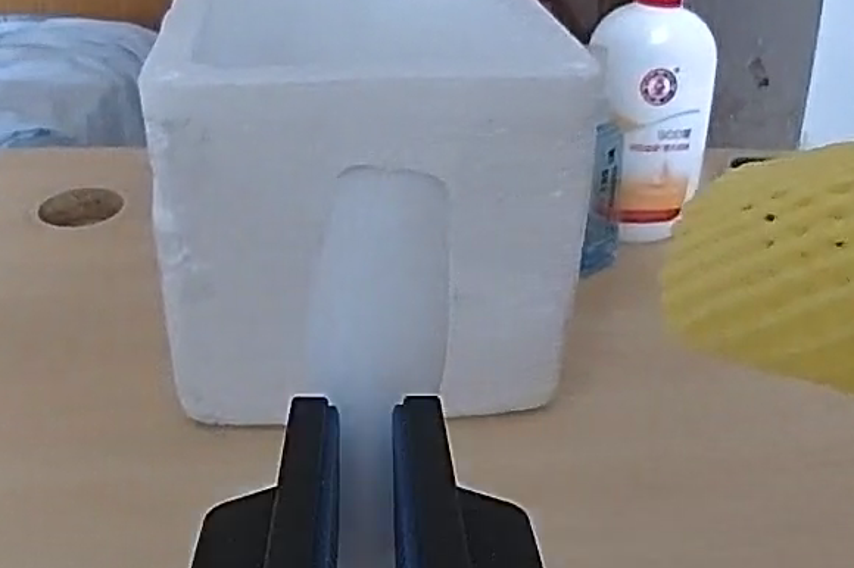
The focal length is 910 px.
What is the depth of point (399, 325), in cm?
14.5
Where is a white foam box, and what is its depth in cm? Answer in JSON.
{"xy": [299, 86], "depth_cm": 32.5}
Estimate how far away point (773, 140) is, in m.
1.90
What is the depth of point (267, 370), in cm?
38.0
